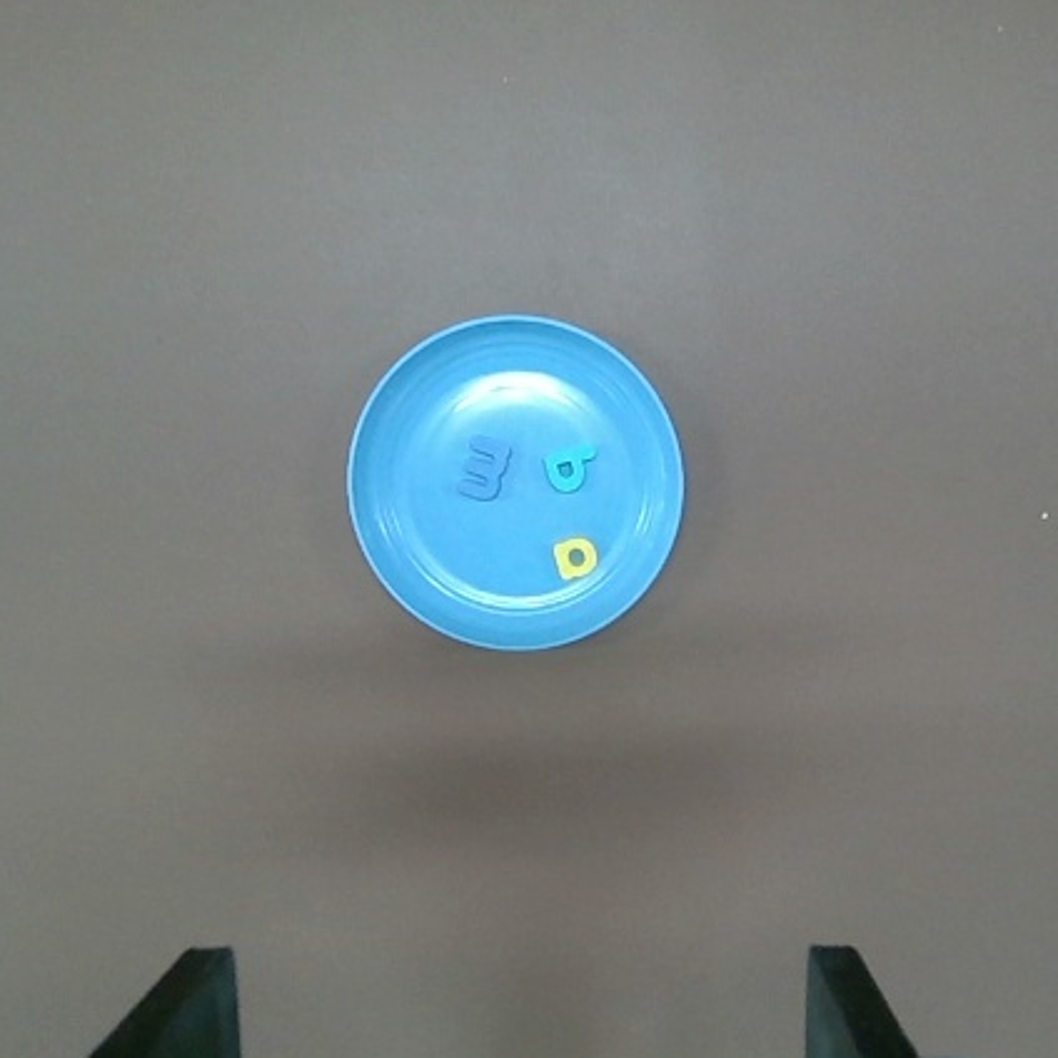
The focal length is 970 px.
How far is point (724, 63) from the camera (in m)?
0.55
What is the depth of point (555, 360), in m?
0.57
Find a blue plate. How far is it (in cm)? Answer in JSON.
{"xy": [515, 477], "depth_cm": 58.8}
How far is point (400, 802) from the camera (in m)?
0.63
